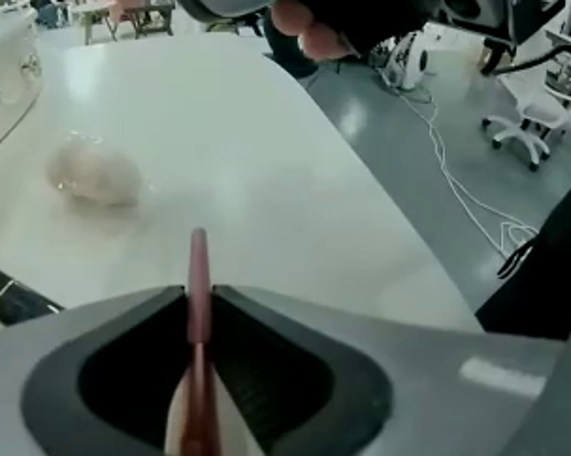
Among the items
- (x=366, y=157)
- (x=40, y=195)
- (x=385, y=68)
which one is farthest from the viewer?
(x=385, y=68)

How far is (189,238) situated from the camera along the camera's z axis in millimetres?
151

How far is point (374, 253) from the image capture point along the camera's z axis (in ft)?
0.554

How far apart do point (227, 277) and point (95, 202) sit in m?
0.094

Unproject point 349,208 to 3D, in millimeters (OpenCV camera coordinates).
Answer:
(40, -12, 187)

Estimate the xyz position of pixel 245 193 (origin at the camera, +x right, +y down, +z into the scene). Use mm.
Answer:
(-24, -21, 179)

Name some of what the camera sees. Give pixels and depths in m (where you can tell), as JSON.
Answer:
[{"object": "black lipstick tube", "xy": [4, 287], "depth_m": 0.088}, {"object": "thin pink makeup pencil", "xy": [198, 276]}, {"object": "pale translucent puff", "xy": [91, 164], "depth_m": 0.125}]

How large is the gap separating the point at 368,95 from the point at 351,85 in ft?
0.613

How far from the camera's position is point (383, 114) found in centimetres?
204.5

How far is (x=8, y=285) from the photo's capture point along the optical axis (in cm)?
9.0

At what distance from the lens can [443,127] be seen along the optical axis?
2.033m

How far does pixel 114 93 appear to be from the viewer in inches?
9.10

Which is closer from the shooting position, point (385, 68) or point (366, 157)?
point (366, 157)

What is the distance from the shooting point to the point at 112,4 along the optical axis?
206.9cm

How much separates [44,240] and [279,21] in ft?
0.546

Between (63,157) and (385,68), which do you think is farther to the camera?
(385,68)

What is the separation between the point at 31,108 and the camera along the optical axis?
0.627 feet

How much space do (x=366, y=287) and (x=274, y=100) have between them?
0.191 meters
